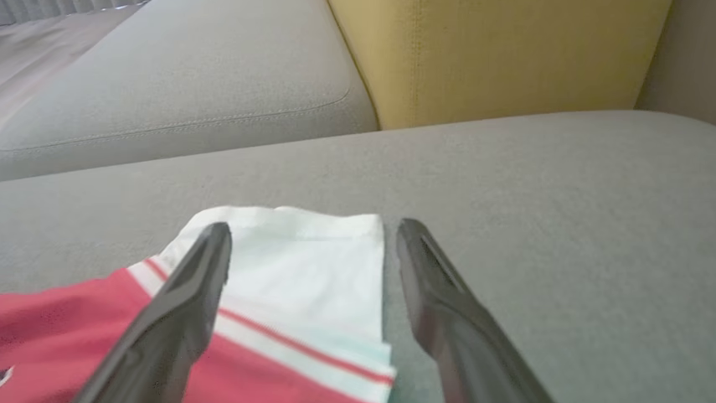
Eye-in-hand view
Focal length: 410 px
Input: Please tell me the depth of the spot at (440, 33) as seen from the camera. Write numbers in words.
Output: Four hundred fifty-four millimetres
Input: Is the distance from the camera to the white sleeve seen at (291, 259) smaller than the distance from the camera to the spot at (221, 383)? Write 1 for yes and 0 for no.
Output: 0
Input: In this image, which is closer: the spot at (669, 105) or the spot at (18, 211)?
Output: The spot at (18, 211)
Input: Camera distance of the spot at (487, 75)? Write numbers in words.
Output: Four hundred eighty-one millimetres
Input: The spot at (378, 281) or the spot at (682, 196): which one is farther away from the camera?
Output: The spot at (682, 196)
